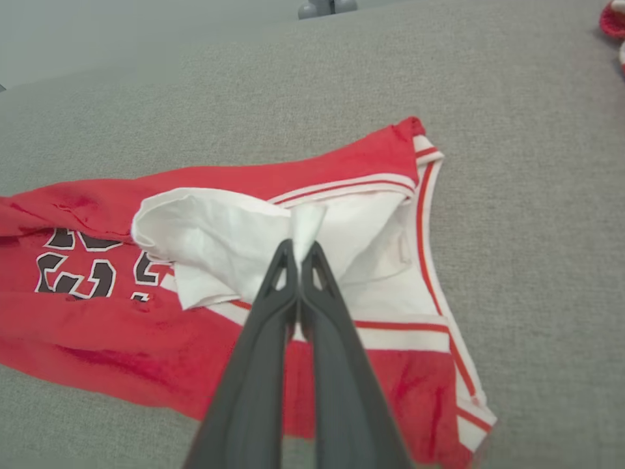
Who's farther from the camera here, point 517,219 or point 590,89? point 590,89
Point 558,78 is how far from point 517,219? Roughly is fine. approximately 121mm
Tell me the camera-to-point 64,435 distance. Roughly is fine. approximately 185mm
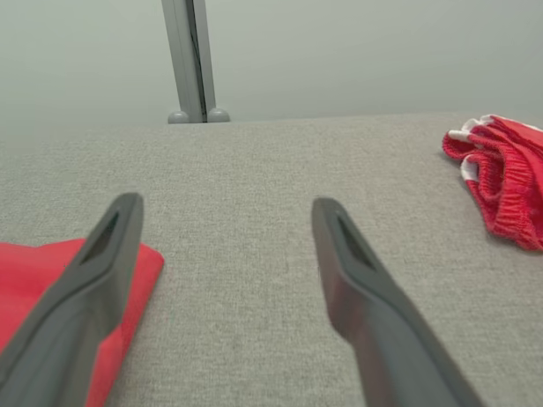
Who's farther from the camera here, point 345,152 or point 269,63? point 269,63
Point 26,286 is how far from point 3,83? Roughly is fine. approximately 643mm
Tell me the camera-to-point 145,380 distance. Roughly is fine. approximately 218mm
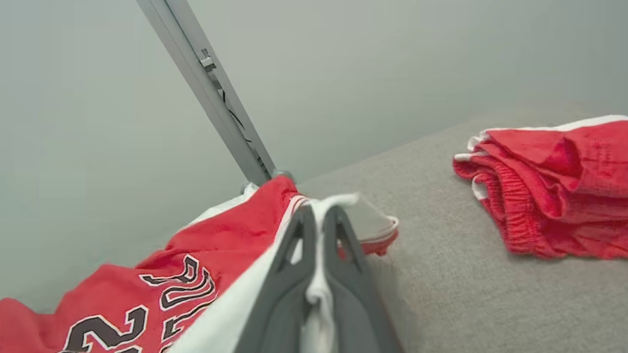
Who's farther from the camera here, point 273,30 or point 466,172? point 273,30
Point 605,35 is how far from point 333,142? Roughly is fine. approximately 515mm
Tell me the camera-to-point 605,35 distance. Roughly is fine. approximately 625mm
